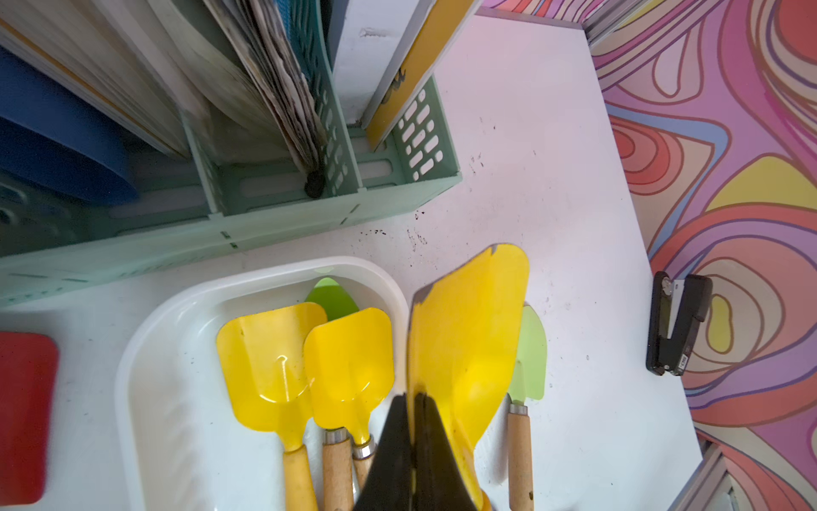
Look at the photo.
1. Suppose each object is pasted where the other one was. Is the green trowel at (526, 387) now to the right or left of the black stapler at (682, 299)?
right
2. In a Ken Burns effect going from the black stapler at (682, 299) to the green trowel at (526, 387), does the view drift right or left?
left
